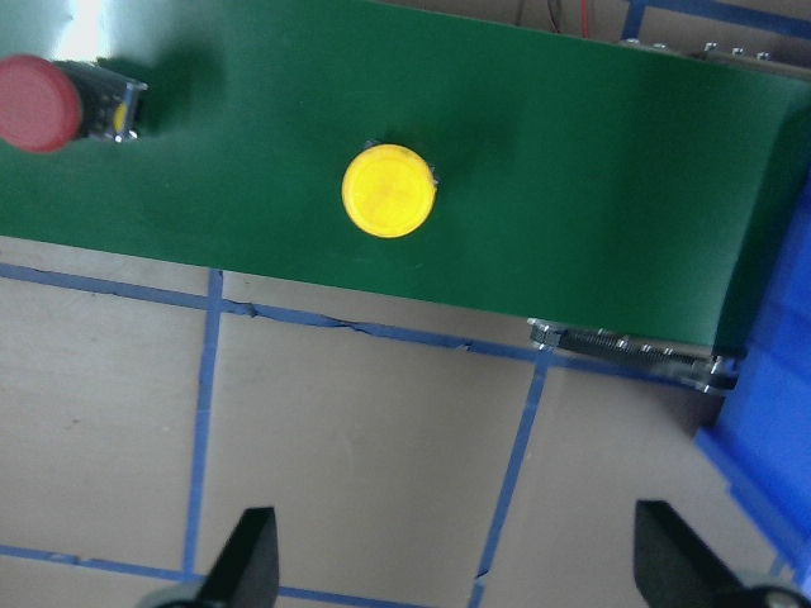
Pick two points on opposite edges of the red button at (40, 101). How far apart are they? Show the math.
Actual span ≈ 4.0 cm
Edges: (40, 58), (40, 152)
Span in pixels = 152 − 58 = 94 px
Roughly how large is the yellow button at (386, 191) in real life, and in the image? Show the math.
Actual span ≈ 4.3 cm
Edges: (342, 191), (435, 191)
Span in pixels = 435 − 342 = 93 px
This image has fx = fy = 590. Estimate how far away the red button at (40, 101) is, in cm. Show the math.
Distance = focal length × actual span ÷ span in pixels = 590 × 4.0 ÷ 94 = 25.1 cm
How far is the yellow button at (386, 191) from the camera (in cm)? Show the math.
Distance = focal length × actual span ÷ span in pixels = 590 × 4.3 ÷ 93 = 27.3 cm
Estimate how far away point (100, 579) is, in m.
0.483
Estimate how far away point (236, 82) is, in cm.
29.5
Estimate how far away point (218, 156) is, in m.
0.306
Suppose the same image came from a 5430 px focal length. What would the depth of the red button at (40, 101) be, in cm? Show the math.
Distance = focal length × actual span ÷ span in pixels = 5430 × 4.0 ÷ 94 = 231.1 cm
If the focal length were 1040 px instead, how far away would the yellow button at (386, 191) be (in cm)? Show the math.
Distance = focal length × actual span ÷ span in pixels = 1040 × 4.3 ÷ 93 = 48.1 cm
